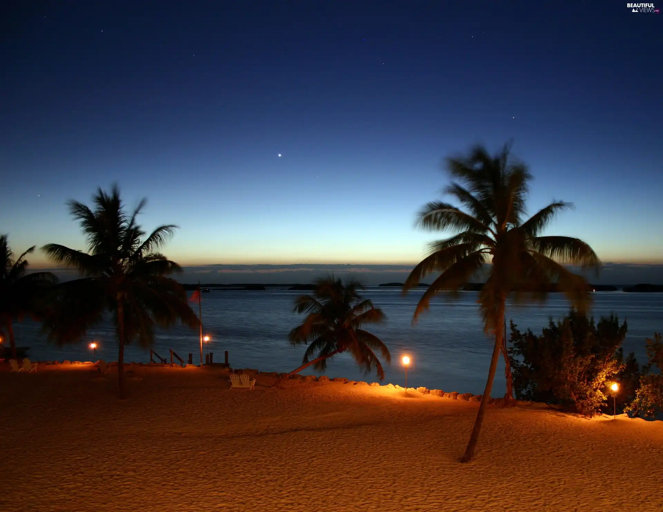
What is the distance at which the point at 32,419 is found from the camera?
35.3ft

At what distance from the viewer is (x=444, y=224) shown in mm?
9102

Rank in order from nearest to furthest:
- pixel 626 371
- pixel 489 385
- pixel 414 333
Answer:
pixel 489 385 → pixel 626 371 → pixel 414 333

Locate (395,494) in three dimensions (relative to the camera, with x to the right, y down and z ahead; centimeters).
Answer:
(94, 349, 666)

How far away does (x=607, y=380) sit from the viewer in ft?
39.5

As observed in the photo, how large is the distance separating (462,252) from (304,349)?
36907 mm

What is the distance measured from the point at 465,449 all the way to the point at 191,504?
5.09 m

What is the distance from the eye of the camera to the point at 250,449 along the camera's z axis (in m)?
8.71

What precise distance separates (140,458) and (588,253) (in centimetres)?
866

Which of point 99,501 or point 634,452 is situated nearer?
point 99,501

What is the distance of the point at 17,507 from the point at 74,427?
4.29 meters

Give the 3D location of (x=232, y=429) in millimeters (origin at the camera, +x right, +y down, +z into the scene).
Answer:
(-2226, 3884, 10211)

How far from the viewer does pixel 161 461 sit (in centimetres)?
795

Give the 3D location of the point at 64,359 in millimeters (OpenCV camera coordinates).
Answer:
(-22559, 8753, 38406)

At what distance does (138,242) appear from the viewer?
44.1 ft

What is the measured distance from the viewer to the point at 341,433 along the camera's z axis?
9773 mm

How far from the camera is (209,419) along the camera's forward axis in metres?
11.0

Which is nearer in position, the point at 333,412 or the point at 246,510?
the point at 246,510

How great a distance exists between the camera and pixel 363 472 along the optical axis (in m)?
7.54

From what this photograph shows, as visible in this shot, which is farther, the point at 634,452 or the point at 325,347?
the point at 325,347

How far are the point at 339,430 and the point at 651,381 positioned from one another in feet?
26.3

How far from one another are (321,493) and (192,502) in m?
1.84

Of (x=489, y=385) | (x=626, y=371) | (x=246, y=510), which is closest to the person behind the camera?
(x=246, y=510)
